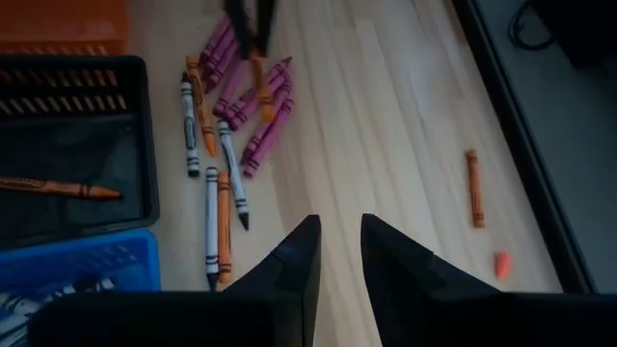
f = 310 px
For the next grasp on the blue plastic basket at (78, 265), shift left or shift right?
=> left
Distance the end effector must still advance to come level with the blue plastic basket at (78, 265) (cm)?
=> 5.5
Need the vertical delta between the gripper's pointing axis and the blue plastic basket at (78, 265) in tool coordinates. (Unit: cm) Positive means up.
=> -5.7
